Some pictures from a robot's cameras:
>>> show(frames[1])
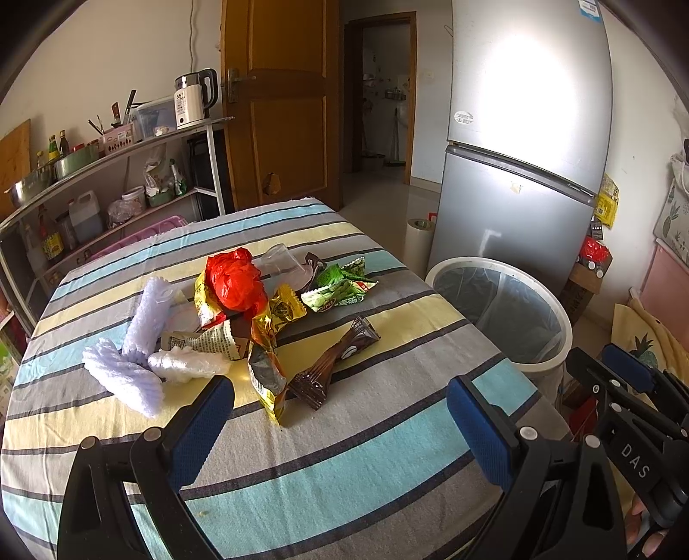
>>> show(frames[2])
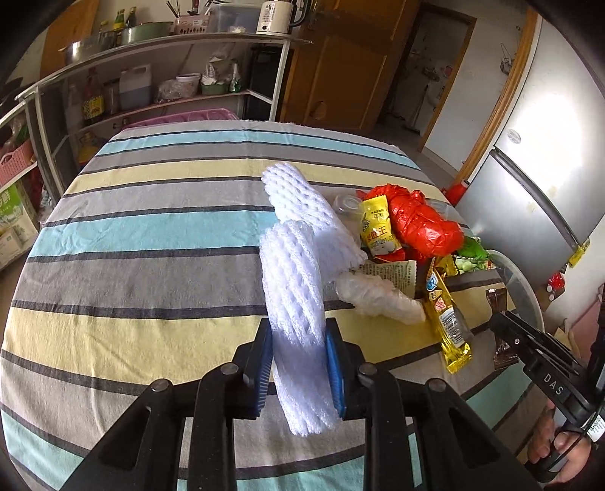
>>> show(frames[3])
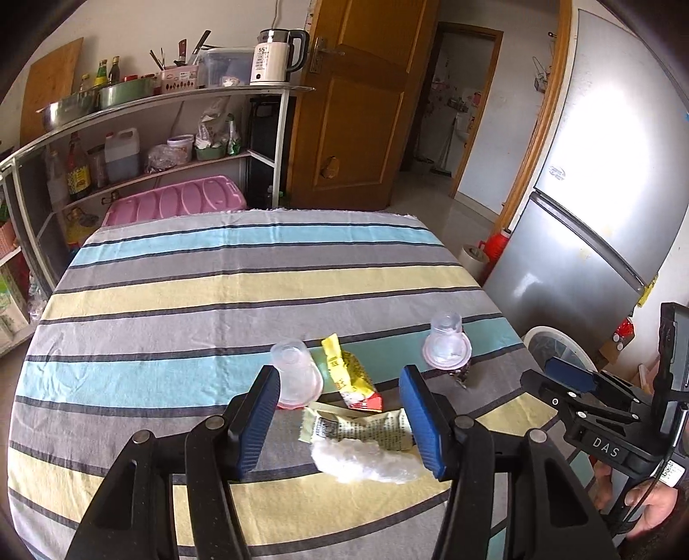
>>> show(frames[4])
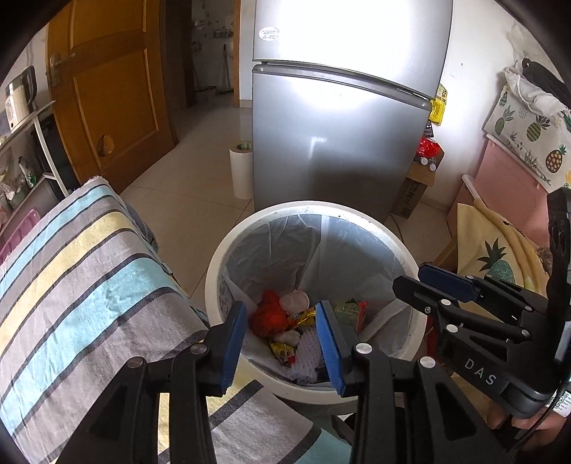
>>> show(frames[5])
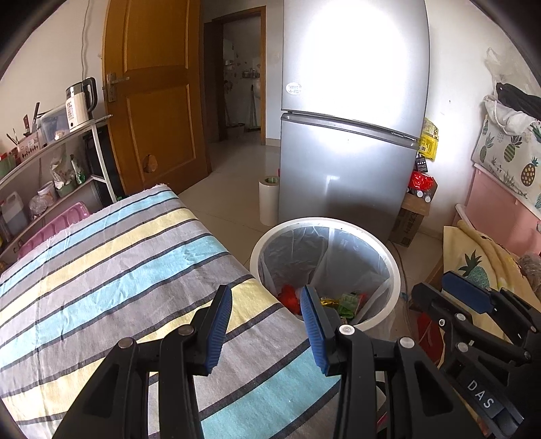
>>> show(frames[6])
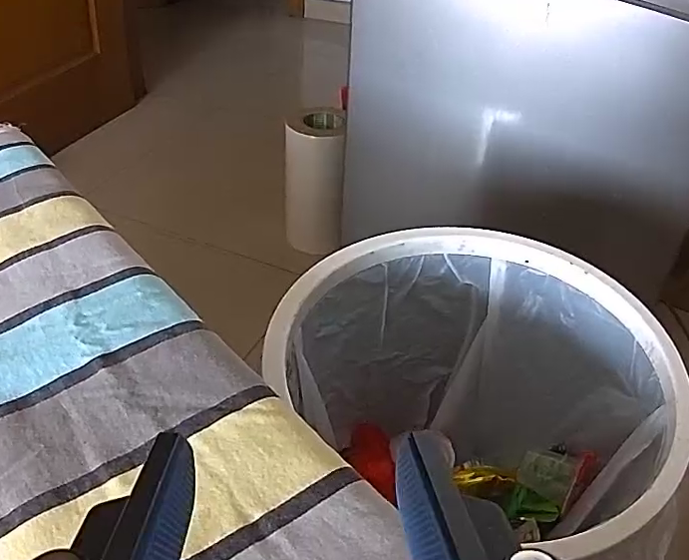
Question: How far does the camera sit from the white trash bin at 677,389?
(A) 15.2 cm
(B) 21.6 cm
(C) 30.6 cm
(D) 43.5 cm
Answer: C

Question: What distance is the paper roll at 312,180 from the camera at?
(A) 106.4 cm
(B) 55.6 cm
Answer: A

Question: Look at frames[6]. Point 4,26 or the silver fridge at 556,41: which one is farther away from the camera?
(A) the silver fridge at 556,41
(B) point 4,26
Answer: B

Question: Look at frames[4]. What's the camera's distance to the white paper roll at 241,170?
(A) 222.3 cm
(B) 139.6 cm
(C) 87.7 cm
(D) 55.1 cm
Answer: C

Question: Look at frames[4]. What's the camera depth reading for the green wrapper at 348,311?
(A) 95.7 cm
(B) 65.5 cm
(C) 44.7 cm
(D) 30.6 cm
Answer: D

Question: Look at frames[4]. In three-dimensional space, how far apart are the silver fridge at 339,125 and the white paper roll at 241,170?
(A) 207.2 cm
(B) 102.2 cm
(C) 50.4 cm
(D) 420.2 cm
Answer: C

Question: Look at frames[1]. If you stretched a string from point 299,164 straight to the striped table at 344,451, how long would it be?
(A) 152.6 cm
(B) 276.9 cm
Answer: A

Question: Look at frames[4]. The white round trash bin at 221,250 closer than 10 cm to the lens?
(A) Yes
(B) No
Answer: B

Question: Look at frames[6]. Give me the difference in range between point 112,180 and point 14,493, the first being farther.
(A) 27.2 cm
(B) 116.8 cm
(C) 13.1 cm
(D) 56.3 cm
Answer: B

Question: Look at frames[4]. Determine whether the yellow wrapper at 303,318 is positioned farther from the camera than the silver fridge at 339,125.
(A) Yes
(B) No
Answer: B

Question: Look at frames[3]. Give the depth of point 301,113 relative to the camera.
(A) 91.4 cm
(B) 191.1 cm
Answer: A

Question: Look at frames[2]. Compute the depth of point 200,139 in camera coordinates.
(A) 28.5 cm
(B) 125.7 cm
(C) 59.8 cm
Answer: A

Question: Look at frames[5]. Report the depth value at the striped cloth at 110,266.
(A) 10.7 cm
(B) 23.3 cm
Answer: B

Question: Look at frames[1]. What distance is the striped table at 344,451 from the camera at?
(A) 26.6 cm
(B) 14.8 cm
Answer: B

